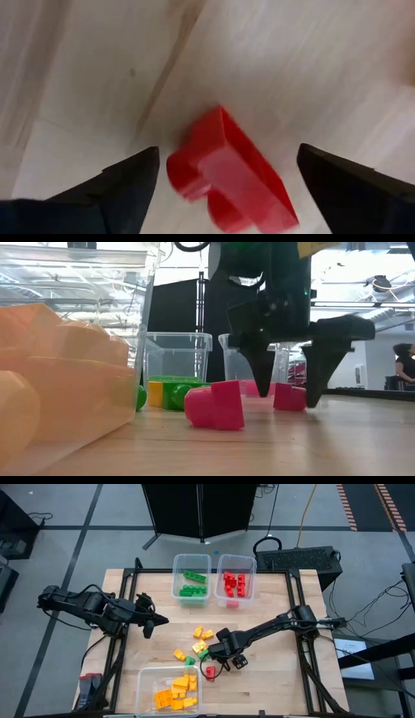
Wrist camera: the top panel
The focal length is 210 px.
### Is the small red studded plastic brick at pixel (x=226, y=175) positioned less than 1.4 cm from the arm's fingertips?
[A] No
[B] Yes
A

